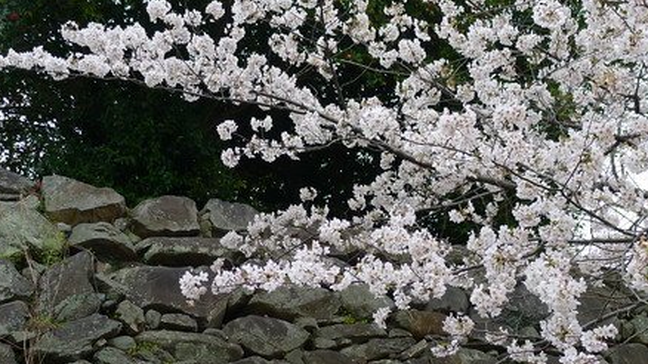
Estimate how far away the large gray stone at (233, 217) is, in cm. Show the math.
Opposite edges: (201, 210), (253, 219)
True span ~ 35.5 cm
Span in the image = sqrt((253 - 201)**2 + (219 - 210)**2) = 53 px
Focal length ~ 770 px
Depth = focal length * true span / span in the image = 770 * 35.5 / 53 = 515.8 cm
